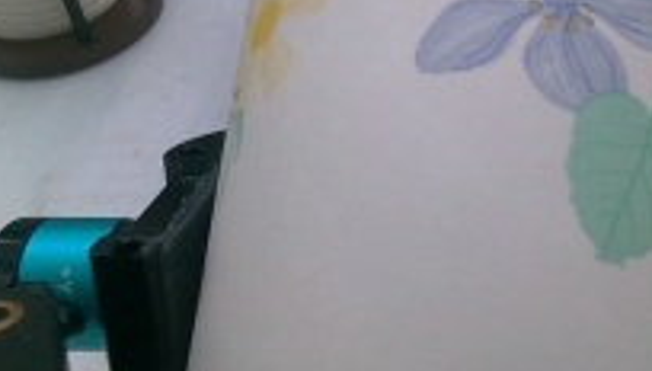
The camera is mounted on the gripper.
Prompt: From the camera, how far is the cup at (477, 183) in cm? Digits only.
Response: 5.5

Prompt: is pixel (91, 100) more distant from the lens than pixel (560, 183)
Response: yes

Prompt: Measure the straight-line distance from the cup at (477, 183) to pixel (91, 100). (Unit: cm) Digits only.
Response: 30.6

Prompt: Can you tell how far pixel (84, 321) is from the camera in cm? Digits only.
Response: 7.8

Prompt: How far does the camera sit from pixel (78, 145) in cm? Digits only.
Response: 31.4

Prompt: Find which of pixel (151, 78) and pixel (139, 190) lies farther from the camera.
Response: pixel (151, 78)

